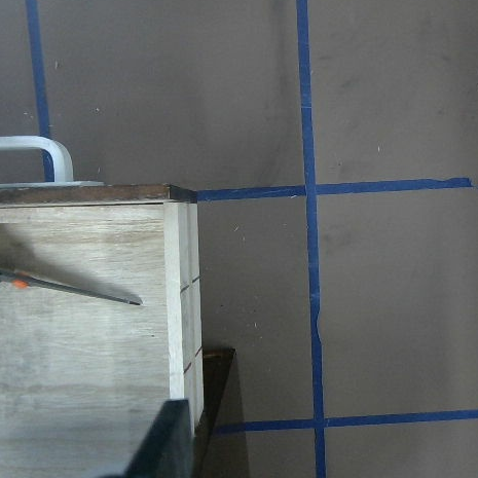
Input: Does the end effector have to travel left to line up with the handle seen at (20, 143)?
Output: yes
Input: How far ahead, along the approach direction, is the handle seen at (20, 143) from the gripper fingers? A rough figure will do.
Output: The approach-axis offset between the TCP and the handle seen at (20, 143) is 6 inches.
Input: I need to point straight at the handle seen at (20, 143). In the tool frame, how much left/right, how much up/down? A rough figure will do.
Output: To line the gripper up with the handle seen at (20, 143) in its own frame, it should move 7 inches left and 4 inches up.
